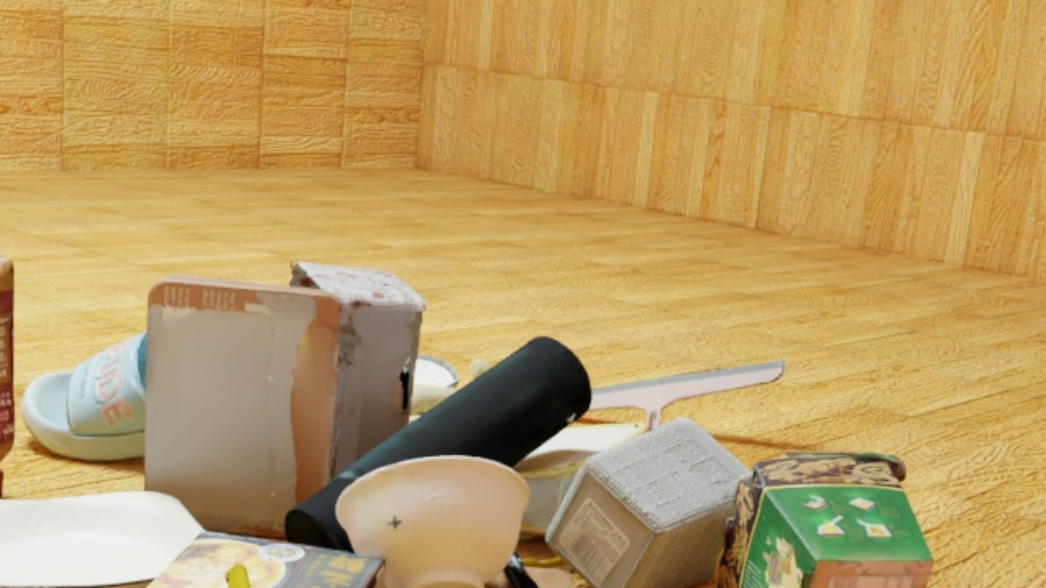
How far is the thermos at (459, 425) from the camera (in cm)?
104.2
